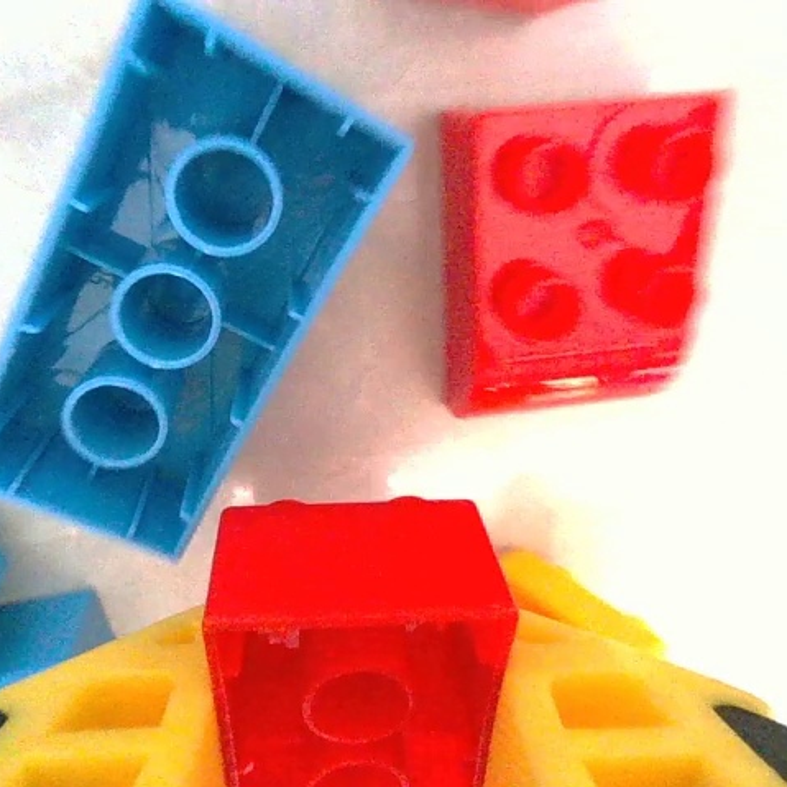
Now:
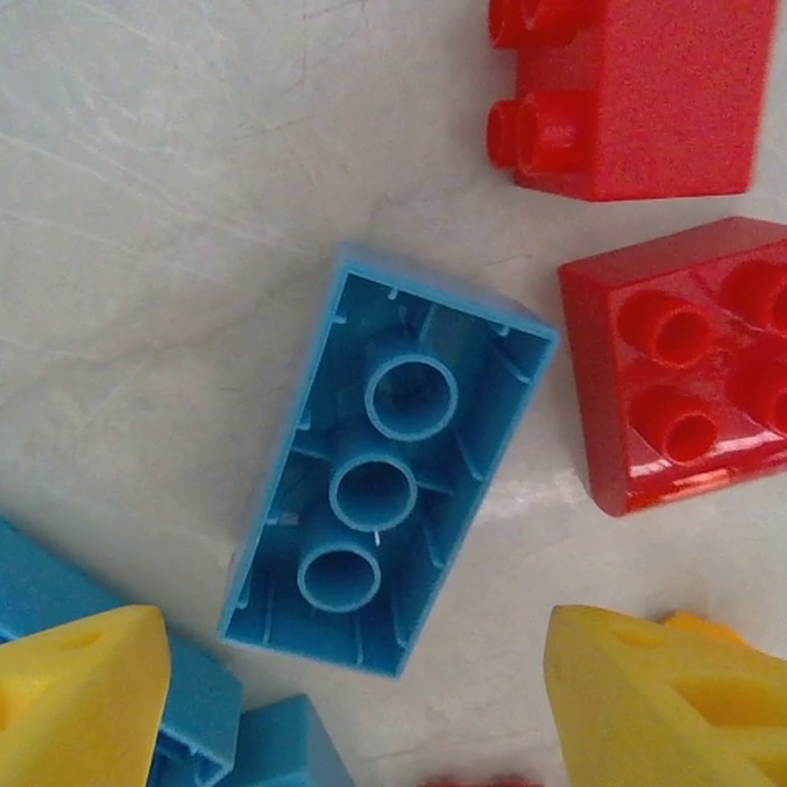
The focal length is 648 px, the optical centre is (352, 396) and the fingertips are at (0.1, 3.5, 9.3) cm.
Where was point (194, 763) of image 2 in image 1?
out of view
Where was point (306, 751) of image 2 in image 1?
[69, 646]
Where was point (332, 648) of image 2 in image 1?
[104, 515]
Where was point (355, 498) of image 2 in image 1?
[149, 327]
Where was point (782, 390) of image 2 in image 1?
[655, 277]
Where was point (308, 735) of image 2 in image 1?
[78, 630]
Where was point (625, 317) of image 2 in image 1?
[499, 165]
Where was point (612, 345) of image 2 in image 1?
[479, 195]
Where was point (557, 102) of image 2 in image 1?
out of view
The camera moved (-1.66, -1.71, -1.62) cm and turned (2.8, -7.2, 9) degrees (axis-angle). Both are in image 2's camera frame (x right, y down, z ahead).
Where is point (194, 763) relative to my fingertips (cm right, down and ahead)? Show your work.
In image 1: out of view, so can't triangulate
Estimated depth ≈ 11.6 cm
Right of the camera = (x - centre x) * depth / focal length = (194 - 352) * 11.6 / 648 = -2.8 cm
Down from the camera = (y - centre y) * depth / focal length = (763 - 396) * 11.6 / 648 = 6.6 cm
From the fingertips = (right, down, depth) - fingertips = (-2.8, 6.6, 11.6) - (0.1, 3.5, 9.3) = (-2.9, 3.1, 2.3) cm
Is that point where the fingertips would close? no
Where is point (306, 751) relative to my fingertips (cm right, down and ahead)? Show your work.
In image 1: (69, 646)
Lens distortion: small
Corrected for the turn = (69, 646) rotated by (-2.8, 7.2, -9) degrees = (199, 706)
Parallax in x = 199 - 306 = -107 px
Pixels from centre = 199 - 352 = -153 px
Depth = (focal length * move right - pixels from centre * move ahead) / parallax = (648 * (-1.66) - (-153) * (-1.62)) / (-107) = (-1075.68 - 247.86) / (-107) = -1323.54 / (-107) = 12.4 cm
Right of the camera = (x - centre x) * depth / focal length = (306 - 352) * 12.4 / 648 = -0.9 cm
Down from the camera = (y - centre y) * depth / focal length = (751 - 396) * 12.4 / 648 = 6.8 cm
From the fingertips = (right, down, depth) - fingertips = (-0.9, 6.8, 12.4) - (0.1, 3.5, 9.3) = (-1.0, 3.3, 3.1) cm
Is that point where the fingertips would close? no
